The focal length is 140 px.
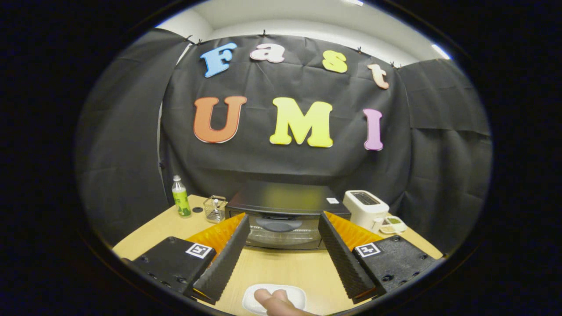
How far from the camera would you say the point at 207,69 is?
653mm

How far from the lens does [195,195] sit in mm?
699

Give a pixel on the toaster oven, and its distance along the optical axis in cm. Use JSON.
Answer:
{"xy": [285, 215], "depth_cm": 31.7}

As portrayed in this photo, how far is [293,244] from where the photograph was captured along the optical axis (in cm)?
35.5

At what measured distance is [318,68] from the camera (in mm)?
735

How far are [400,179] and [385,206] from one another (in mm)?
672

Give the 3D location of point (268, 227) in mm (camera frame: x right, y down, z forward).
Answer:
(-36, 170, 305)

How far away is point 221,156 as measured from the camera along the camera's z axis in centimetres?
70.1

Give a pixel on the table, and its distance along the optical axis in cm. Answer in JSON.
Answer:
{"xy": [281, 267], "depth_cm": 29.7}

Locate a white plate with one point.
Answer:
(252, 299)

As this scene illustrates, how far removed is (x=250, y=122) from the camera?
0.715 meters

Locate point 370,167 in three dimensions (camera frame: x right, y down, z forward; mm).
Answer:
(537, 29, 779)

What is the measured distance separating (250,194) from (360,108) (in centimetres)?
86.3

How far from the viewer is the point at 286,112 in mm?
739

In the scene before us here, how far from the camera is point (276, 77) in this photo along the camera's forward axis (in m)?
0.722

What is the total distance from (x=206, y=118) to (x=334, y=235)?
2.731 ft

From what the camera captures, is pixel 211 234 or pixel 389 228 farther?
pixel 389 228

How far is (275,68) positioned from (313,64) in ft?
0.859

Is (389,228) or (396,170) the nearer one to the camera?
(389,228)

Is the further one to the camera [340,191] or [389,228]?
[340,191]
